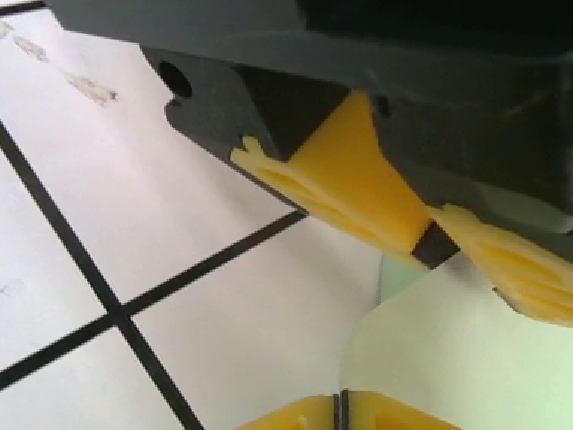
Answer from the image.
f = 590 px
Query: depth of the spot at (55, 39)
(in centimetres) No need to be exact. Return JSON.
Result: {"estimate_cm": 19}
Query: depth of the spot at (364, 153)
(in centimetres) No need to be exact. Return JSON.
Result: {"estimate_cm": 9}
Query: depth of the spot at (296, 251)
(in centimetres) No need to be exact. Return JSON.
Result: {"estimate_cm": 18}
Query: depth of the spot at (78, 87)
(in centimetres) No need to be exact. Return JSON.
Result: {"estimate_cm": 18}
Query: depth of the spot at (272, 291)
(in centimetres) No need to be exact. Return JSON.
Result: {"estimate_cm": 17}
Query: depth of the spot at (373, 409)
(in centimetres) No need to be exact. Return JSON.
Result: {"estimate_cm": 8}
